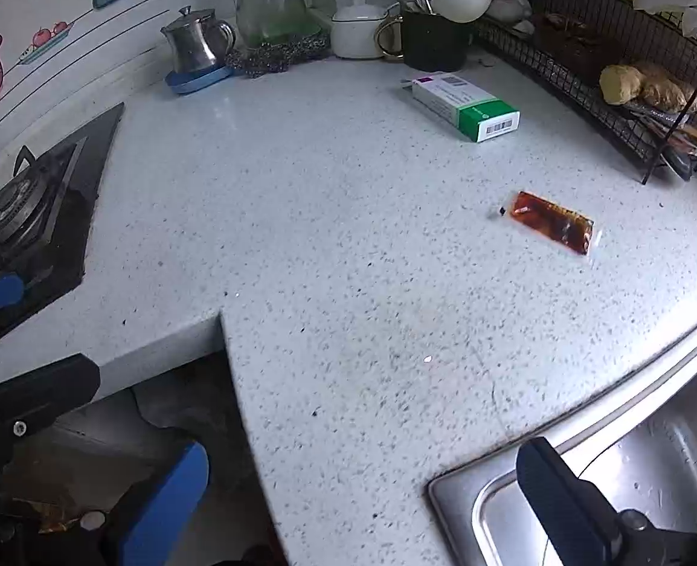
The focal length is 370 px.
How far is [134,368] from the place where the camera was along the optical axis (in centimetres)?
25.4

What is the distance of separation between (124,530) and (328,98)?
0.433 metres

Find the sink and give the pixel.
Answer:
[693, 467]

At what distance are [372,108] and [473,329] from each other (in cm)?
27.4

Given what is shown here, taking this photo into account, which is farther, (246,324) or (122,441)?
(122,441)

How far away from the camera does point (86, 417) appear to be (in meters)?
0.427

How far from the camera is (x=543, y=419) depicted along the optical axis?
0.180 metres

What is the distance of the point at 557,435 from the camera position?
172 mm

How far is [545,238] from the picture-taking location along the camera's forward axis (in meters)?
0.252

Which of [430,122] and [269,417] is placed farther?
[430,122]

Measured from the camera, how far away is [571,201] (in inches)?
10.76

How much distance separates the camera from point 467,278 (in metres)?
0.238

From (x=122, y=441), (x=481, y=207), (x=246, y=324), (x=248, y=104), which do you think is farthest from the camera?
(x=122, y=441)

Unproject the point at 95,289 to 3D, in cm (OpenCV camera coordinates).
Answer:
(-23.0, -0.2, 27.6)

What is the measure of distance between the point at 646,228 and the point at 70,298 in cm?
54.0

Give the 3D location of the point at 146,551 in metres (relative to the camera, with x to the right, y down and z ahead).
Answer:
(-0.049, 0.060, 0.059)

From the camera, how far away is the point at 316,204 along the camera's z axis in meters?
0.291

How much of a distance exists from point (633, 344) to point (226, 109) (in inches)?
19.37
